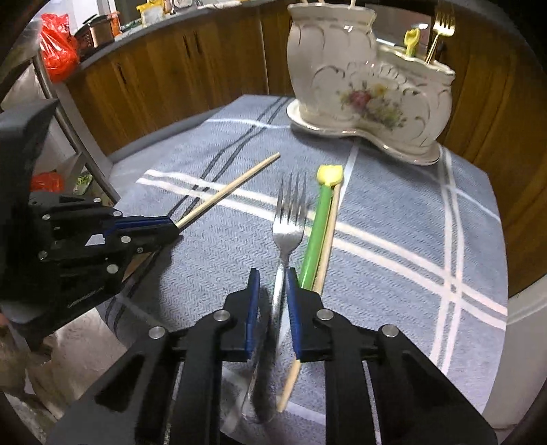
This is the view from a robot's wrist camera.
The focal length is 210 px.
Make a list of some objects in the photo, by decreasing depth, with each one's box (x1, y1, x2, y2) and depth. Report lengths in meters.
1. white ceramic utensil holder: [287, 3, 455, 154], 0.142 m
2. silver fork: [242, 173, 307, 423], 0.092 m

